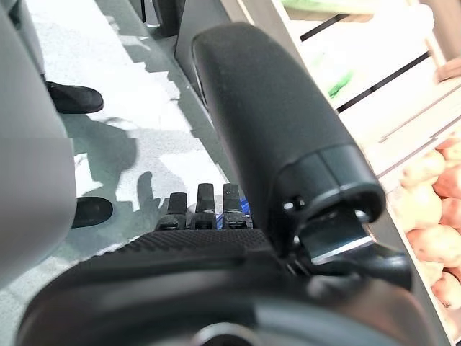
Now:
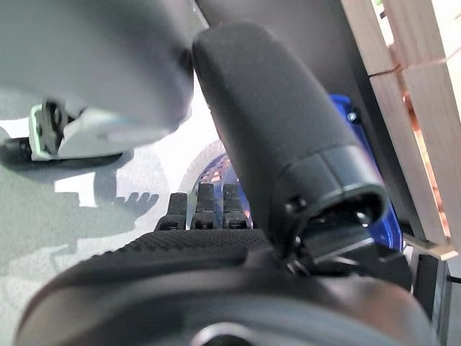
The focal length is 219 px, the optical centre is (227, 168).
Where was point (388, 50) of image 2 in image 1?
hidden
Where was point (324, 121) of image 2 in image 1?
on the gripper
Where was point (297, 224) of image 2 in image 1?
on the gripper
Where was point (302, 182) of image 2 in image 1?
on the gripper
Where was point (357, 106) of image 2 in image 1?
hidden
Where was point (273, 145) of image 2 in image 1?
on the gripper
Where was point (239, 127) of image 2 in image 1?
on the gripper
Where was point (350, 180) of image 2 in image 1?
on the gripper
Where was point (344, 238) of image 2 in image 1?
on the gripper
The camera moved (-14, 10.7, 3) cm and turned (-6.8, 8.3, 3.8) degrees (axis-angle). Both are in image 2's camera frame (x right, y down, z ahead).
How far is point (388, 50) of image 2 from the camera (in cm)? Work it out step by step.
Match in image 1: hidden, so can't triangulate
Depth by eye ≈ 32.0 cm
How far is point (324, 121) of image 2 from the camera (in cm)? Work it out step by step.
Match in image 1: it moves with the camera, so can't triangulate
Depth by eye ≈ 5.5 cm
